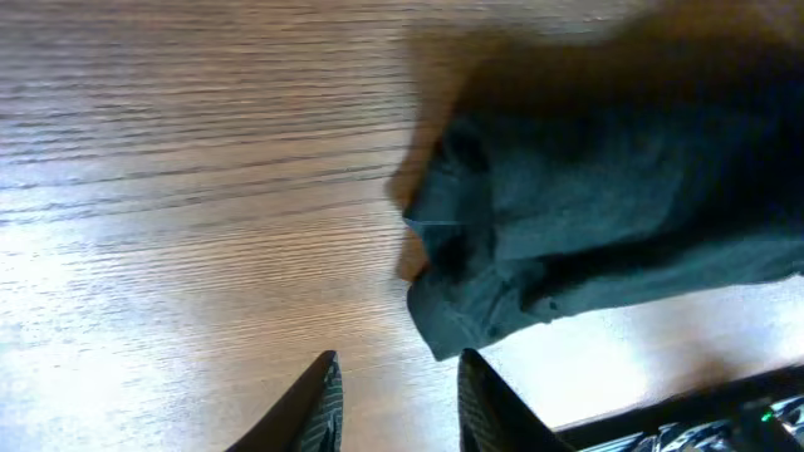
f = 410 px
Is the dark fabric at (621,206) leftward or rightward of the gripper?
right
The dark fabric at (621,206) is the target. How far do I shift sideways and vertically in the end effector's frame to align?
2.7 in to the right, 0.9 in up
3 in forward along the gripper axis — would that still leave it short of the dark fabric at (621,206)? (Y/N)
N
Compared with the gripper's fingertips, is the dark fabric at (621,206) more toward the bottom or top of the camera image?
top
